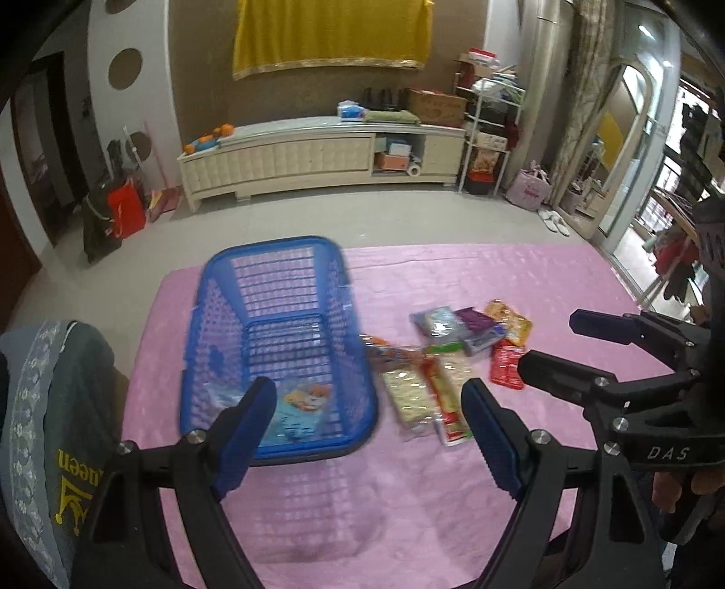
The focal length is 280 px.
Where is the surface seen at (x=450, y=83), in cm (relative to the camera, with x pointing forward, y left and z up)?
(138.8, -57.5, 151.6)

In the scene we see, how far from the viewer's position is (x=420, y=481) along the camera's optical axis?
0.27 metres

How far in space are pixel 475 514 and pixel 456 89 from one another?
2.12 meters

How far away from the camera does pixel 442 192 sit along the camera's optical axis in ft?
5.40

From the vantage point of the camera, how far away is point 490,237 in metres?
1.39

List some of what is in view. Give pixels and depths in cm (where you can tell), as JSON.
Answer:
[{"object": "pale blue snack packet", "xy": [295, 408], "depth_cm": 29.1}, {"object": "grey cushion", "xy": [55, 408]}, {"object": "blue plastic basket", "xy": [276, 290], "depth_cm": 38.6}]

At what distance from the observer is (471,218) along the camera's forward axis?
4.888ft

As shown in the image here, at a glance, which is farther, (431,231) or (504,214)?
(504,214)

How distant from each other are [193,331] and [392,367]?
0.25 metres

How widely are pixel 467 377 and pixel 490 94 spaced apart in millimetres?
1670

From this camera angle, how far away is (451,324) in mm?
402

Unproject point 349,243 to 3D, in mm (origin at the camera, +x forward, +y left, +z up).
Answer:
(1258, 79, 285)

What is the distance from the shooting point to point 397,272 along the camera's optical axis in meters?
0.50

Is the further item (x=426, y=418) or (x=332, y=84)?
(x=332, y=84)

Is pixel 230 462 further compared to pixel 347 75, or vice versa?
pixel 347 75

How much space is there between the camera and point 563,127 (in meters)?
1.30

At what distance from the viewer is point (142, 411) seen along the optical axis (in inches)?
11.27

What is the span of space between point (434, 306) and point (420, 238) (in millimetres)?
937
